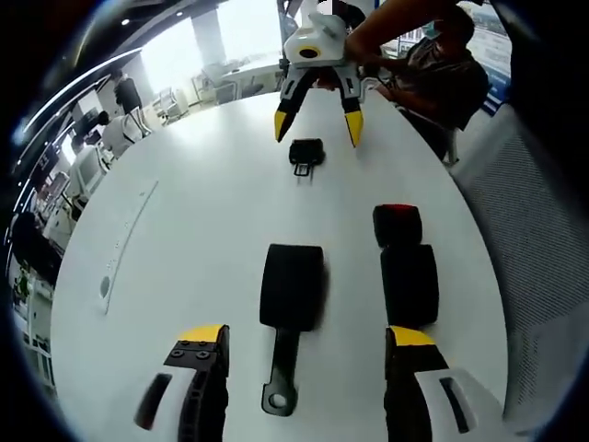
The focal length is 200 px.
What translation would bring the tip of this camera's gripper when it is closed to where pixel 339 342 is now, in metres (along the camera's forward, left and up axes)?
(0.032, -0.026, -0.034)

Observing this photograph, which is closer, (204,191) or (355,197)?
(355,197)

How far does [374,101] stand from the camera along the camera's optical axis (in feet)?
1.428

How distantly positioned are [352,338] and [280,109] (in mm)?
294

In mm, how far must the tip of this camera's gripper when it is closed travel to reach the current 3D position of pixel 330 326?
49

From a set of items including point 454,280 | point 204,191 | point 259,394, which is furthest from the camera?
point 204,191

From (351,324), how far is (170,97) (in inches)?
178.84

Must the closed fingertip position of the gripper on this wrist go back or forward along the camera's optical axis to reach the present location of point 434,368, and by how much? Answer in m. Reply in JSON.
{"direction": "back", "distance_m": 0.063}

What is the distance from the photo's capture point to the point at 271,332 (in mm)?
156

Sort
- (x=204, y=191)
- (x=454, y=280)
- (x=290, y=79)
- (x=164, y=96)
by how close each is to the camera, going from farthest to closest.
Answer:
(x=164, y=96) → (x=204, y=191) → (x=290, y=79) → (x=454, y=280)

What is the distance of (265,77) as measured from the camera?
1.661m

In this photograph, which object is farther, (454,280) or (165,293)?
(165,293)

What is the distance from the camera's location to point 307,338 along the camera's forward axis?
0.151m

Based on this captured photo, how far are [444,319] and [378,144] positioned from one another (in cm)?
29.0

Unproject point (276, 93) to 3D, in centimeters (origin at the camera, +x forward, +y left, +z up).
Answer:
(53.8, 9.5, 48.5)

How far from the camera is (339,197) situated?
23.4 centimetres

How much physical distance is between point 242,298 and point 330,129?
331 mm

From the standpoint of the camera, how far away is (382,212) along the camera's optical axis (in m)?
0.189

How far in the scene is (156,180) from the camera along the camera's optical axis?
32.0 centimetres

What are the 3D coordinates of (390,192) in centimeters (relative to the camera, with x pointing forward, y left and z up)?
(23.3, -11.3, 5.4)

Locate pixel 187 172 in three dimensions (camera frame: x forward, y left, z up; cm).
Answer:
(31.0, 22.3, 11.8)

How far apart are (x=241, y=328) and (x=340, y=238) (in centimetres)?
13.5

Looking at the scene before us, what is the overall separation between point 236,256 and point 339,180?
16.2 cm

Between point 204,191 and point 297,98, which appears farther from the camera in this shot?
point 204,191

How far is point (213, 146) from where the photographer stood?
1.149 feet

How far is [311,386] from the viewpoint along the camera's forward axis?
0.127 m

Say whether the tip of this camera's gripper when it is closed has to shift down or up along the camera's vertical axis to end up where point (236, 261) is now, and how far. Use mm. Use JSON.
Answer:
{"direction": "up", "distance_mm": 30}
